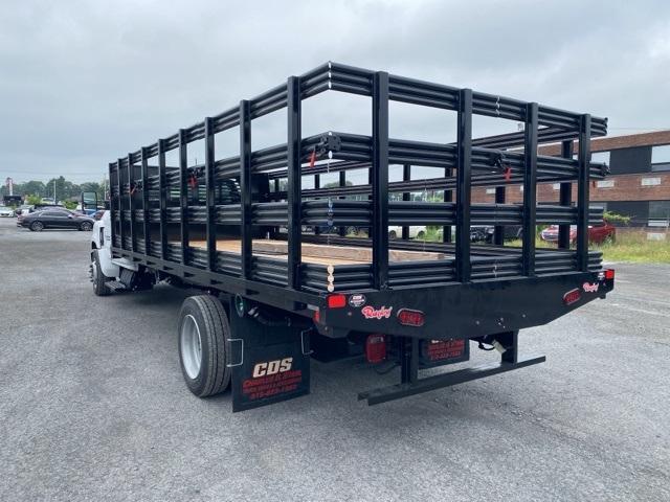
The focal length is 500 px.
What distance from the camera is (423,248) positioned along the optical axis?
5098 millimetres

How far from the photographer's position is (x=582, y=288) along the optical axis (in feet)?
12.8

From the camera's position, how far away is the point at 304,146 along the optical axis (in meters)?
2.92

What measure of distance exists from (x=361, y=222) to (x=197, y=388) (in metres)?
2.28

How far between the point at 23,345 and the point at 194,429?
3534 millimetres

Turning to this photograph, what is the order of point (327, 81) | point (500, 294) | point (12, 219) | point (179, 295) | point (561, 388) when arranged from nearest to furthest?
point (327, 81), point (500, 294), point (561, 388), point (179, 295), point (12, 219)

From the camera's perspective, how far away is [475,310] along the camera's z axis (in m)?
3.32

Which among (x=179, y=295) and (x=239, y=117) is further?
(x=179, y=295)

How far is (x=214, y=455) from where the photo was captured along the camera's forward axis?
10.8ft

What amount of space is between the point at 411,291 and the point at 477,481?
1.19 meters

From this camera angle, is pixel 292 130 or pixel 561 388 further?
pixel 561 388

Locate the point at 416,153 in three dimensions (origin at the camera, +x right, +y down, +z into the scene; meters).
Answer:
(0.49, -0.59, 3.02)

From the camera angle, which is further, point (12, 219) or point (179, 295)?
point (12, 219)

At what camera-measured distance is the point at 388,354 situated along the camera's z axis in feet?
11.7

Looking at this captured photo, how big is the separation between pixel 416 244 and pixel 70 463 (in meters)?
3.49

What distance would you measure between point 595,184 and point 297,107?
2.83 m

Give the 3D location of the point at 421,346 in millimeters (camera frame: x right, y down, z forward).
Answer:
(640, 710, 3719)

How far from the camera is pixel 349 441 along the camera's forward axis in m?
3.51

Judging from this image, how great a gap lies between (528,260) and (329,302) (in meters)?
1.64

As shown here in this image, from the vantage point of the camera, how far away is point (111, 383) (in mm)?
4664

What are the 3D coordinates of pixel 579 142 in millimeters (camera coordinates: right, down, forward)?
(1849, -819, 3793)

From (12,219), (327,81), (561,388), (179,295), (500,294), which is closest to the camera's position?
(327,81)

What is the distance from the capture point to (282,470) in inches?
122
